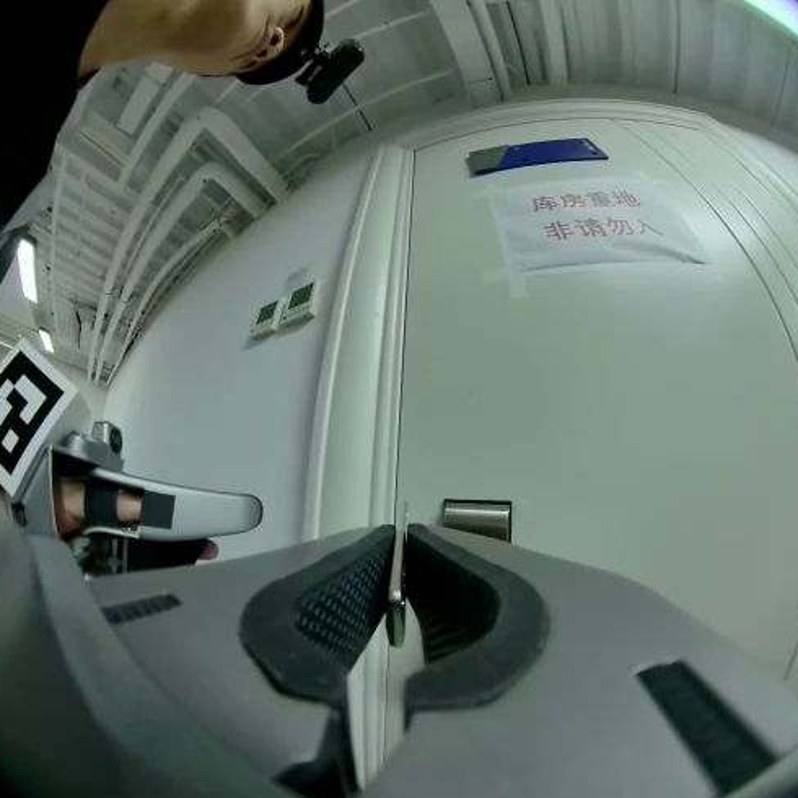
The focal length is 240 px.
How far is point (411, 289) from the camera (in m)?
0.35
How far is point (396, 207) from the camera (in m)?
0.42
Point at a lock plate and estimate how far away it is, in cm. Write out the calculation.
Location: (476, 518)
Opposite edges: (441, 519), (510, 521)
Apparent span = √((510 − 441)² + (521 − 519)²) = 69 px
True span ≈ 6.7 cm
Depth = focal length × true span ÷ apparent span = 240 × 6.7 ÷ 69 = 23.3 cm
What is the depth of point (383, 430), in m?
0.30
